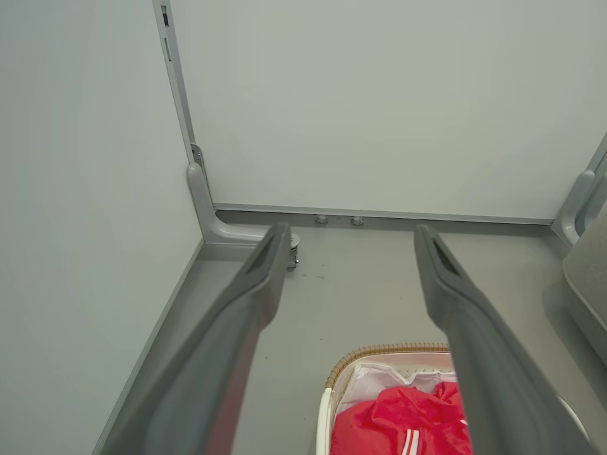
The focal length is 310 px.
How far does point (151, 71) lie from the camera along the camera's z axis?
0.461 meters

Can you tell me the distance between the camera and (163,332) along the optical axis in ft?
2.033

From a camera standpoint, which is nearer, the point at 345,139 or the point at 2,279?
the point at 2,279

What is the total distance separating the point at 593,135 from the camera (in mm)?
615

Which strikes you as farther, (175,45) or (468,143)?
(468,143)

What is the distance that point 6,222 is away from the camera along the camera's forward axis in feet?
0.898

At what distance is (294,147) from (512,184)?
55.1 cm

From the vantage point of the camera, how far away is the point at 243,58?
59.0 centimetres

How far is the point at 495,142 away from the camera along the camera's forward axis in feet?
2.126

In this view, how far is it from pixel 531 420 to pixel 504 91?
0.730 metres

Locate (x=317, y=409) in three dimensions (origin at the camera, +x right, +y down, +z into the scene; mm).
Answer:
(23, 293, 500)

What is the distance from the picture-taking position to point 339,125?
2.151ft

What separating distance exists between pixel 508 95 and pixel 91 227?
2.483ft

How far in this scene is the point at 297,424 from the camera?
48.6cm

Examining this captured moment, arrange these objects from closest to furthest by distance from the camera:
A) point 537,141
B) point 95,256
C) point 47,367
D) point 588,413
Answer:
point 47,367
point 95,256
point 588,413
point 537,141

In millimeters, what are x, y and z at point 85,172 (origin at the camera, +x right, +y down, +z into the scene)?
(-236, -61, 357)

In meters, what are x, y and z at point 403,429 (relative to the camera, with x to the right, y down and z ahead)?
(0.123, 0.249, 0.367)

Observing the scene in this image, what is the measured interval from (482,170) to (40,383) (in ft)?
2.736

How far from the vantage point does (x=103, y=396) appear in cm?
40.8

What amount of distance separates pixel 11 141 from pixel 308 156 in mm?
514

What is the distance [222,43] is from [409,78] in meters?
0.366

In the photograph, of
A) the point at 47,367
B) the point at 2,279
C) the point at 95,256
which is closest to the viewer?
the point at 2,279

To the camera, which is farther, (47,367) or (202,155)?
(202,155)
